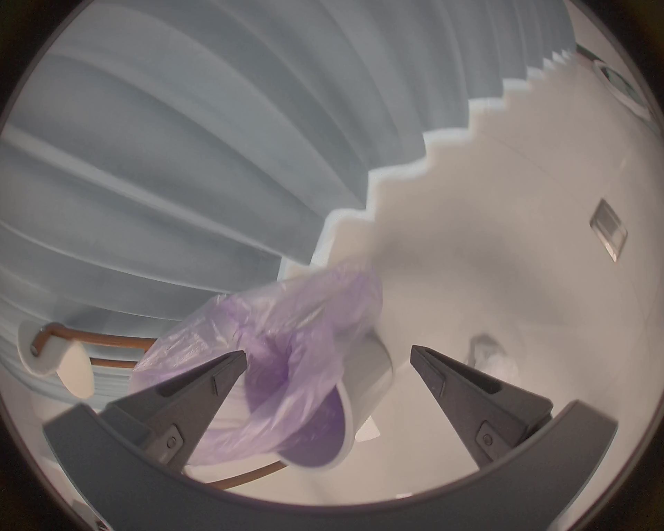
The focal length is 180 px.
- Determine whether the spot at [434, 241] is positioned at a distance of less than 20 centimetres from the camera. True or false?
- false
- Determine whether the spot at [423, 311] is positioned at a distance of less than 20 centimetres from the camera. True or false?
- false
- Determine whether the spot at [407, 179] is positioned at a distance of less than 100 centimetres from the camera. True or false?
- true
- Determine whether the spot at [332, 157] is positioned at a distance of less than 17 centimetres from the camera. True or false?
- false
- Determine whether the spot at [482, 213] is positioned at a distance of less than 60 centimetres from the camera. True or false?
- true
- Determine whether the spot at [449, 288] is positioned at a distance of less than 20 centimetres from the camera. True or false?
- false
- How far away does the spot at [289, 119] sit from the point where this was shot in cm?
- 22 centimetres
